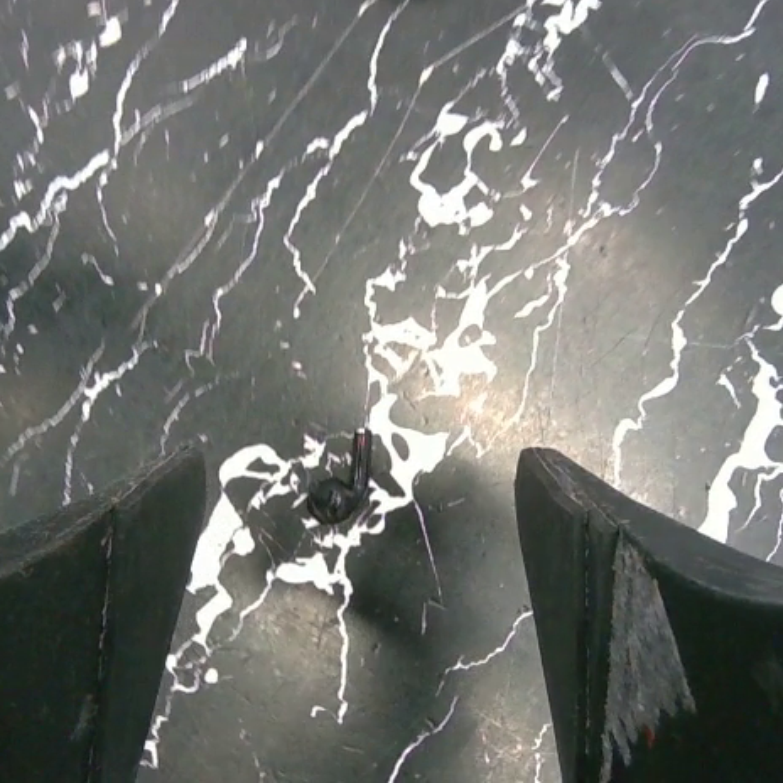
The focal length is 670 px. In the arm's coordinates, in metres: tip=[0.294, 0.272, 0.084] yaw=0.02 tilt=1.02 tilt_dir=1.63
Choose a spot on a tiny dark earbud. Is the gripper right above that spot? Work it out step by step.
Tiny dark earbud: at (341, 488)
Spot straight below the gripper: (379, 465)
Error right in the picture ≈ -0.012 m
Error up in the picture ≈ -0.008 m
Picture right, in the arm's axes = (cos(yaw), sin(yaw)) = (cos(0.02), sin(0.02)) = (1.000, 0.020)
Picture up, in the arm's axes = (-sin(yaw), cos(yaw)) = (-0.020, 1.000)
Move = error right · picture right + error up · picture up = -0.012 · (1.000, 0.020) + (-0.008) · (-0.020, 1.000) = (-0.012, -0.008) m
Target = tip + move = (0.294, 0.272) + (-0.012, -0.008) = (0.282, 0.264) m
Length of the move = √((-0.012)² + (-0.008)²) = 0.014 m
Lined up (within 0.02 m)? 0.014 < 0.02, so yes
